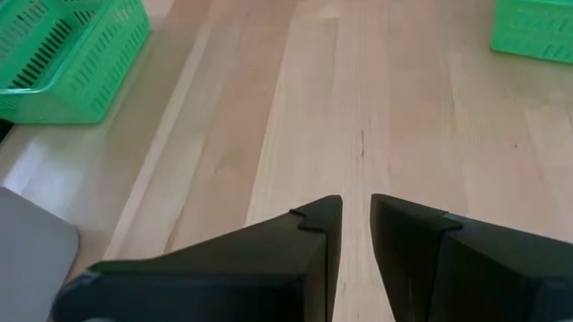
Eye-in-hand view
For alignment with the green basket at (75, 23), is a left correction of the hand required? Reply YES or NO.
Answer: YES
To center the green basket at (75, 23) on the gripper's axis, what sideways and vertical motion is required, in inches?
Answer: Move 11.1 inches to the left and 2.8 inches up.
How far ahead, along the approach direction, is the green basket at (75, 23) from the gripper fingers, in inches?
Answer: It's 11.1 inches.
